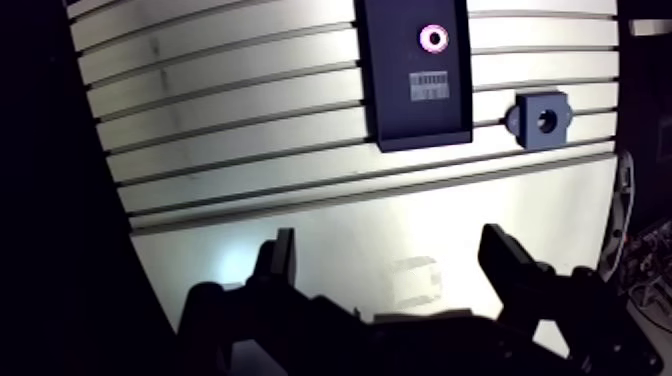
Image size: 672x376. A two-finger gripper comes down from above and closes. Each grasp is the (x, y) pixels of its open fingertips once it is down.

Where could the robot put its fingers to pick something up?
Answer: [[497, 131], [543, 116]]

